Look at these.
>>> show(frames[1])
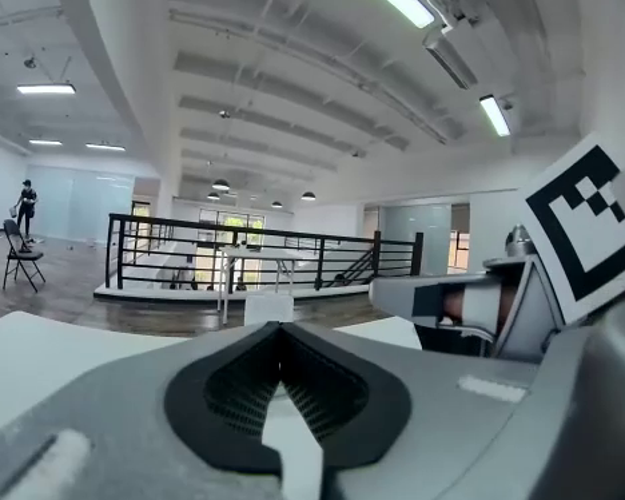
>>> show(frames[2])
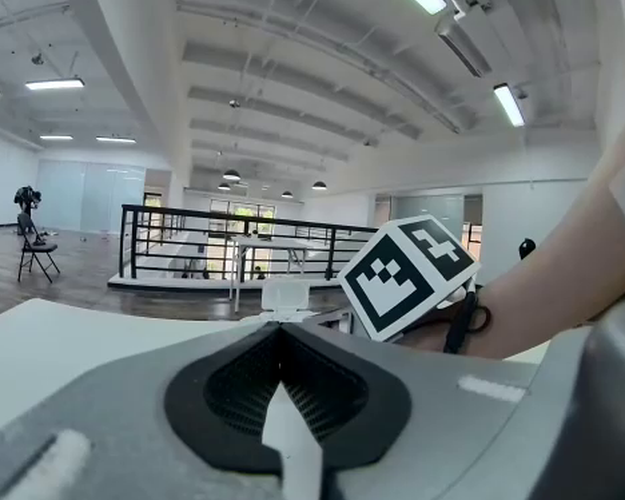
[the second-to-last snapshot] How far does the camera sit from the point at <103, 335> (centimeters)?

25 cm.

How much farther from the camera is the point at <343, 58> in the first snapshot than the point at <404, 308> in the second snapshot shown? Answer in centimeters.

176 cm.

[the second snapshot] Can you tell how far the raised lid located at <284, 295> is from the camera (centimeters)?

33 cm.

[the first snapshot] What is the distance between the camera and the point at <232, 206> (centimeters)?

524 cm.

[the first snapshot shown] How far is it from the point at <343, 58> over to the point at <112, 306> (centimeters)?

400 cm.

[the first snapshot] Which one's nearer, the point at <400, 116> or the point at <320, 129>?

The point at <400, 116>.

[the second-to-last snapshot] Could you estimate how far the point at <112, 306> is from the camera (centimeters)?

150 cm.

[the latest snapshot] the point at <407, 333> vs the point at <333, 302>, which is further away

The point at <333, 302>.

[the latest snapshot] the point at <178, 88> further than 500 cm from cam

No.

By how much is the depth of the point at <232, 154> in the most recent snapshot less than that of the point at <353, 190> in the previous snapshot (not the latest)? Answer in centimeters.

89 cm.

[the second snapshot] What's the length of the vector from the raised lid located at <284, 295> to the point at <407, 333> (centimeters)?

22 cm.

